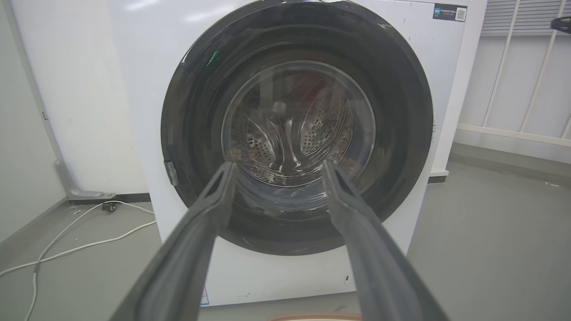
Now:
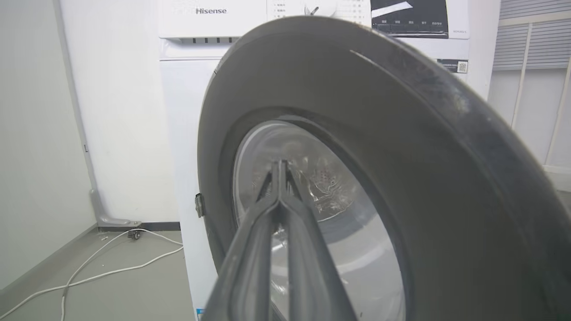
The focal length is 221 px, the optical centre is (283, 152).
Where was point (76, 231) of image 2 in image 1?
[44, 205]
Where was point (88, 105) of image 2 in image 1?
[41, 66]
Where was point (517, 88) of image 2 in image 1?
[501, 54]
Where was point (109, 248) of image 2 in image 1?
[82, 222]
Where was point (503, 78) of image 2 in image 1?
[489, 43]
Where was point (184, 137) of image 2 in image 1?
[143, 91]
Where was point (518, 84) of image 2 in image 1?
[502, 50]
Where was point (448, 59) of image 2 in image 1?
[448, 4]
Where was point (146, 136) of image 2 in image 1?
[111, 100]
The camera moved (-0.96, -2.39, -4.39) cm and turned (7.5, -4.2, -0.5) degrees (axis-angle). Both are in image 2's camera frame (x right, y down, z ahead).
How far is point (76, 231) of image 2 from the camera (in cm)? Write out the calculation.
Match in image 1: (44, 205)
Lens distortion: too large to triangulate
Depth ≈ 96.4 cm
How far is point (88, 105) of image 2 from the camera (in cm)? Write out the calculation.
Match in image 1: (41, 66)
Lens distortion: too large to triangulate
Depth ≈ 96.1 cm
